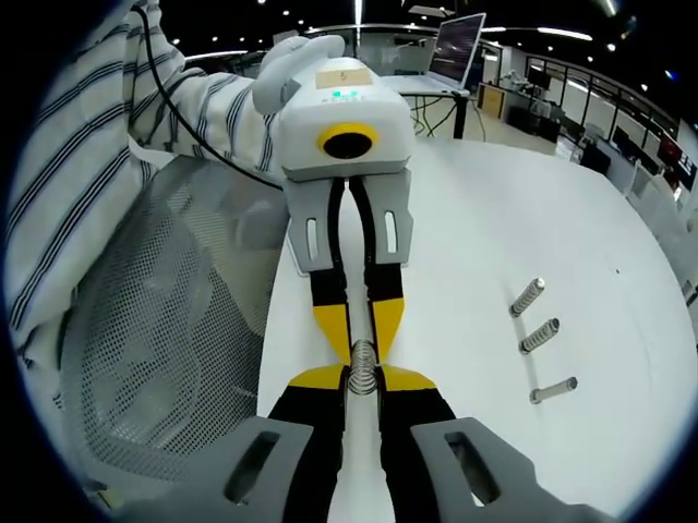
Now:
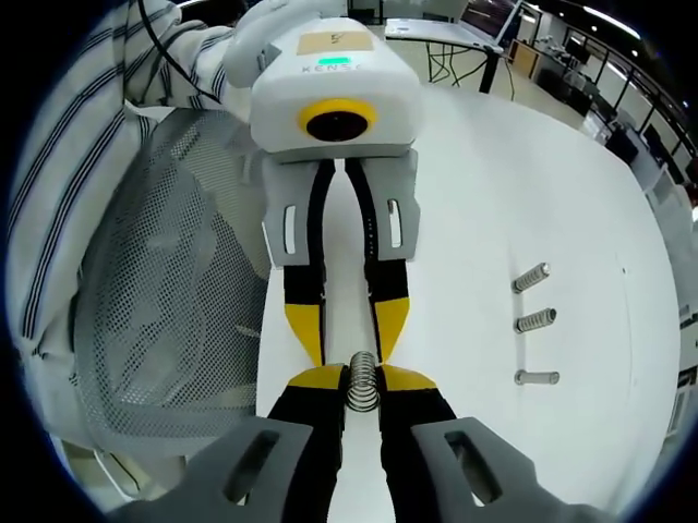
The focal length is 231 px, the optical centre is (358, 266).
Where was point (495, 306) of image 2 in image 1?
[497, 332]
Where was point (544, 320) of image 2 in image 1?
[549, 332]
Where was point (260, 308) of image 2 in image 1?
[256, 364]
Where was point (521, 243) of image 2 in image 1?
[512, 269]
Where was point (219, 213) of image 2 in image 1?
[214, 267]
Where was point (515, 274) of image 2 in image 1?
[511, 299]
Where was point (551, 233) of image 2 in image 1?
[539, 254]
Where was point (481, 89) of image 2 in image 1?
[455, 136]
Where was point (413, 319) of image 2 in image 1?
[416, 357]
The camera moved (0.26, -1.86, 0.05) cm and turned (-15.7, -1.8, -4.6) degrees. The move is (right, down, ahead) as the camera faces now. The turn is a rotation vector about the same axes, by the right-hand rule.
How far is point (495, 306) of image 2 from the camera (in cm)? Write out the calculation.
Match in image 1: (497, 332)
Lens distortion: too large to triangulate
Depth ≈ 21.0 cm
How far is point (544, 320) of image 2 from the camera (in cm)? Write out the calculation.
Match in image 1: (549, 332)
Lens distortion: too large to triangulate
Depth ≈ 15.2 cm
